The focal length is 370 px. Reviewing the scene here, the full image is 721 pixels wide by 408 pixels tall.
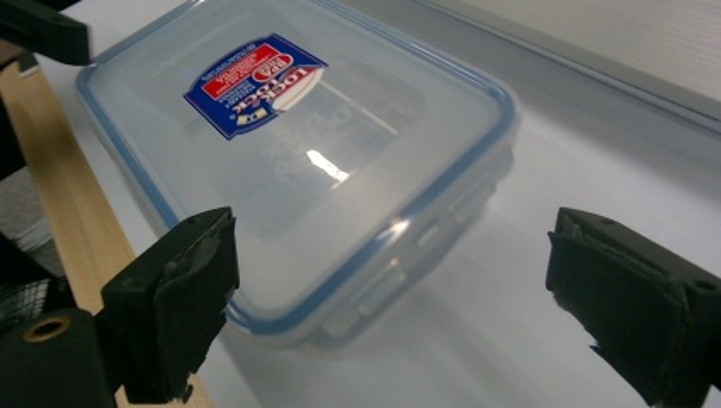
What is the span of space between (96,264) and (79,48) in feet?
0.394

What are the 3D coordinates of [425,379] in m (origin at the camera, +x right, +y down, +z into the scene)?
(0.027, 0.071, 0.149)

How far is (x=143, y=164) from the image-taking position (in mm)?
143

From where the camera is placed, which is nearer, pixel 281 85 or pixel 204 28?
pixel 281 85

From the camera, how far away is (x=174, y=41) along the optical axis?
0.599 ft

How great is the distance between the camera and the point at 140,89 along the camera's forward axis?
6.68 inches

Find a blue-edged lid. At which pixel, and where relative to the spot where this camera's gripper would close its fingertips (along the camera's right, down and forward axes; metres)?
(298, 153), offset (-0.030, -0.024, 0.017)

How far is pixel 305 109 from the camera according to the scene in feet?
0.459

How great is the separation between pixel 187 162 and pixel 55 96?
0.930 ft

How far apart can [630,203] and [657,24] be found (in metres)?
0.110

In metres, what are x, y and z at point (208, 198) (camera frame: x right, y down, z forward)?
(-0.052, -0.002, 0.127)

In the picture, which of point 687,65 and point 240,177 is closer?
point 240,177

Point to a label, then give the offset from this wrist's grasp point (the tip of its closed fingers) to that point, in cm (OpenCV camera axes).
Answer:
[255, 90], offset (-5.1, -5.2, 3.8)

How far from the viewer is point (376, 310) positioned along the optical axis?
0.549 feet

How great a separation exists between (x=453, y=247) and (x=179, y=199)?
0.119 meters

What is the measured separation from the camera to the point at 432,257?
17.5cm

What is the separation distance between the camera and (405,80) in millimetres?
139

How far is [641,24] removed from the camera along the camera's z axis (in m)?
0.203

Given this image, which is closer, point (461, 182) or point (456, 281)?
point (461, 182)
